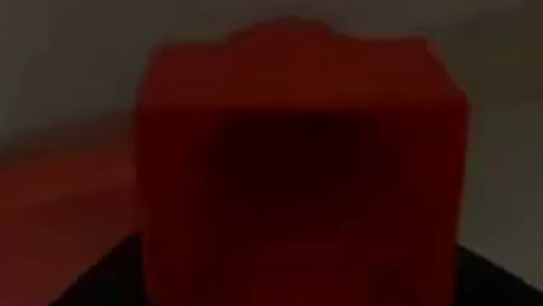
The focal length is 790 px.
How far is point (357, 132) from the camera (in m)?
0.07
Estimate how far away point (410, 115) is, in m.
0.07
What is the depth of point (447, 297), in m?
0.08
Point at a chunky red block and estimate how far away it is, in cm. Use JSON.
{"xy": [301, 120], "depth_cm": 7.0}
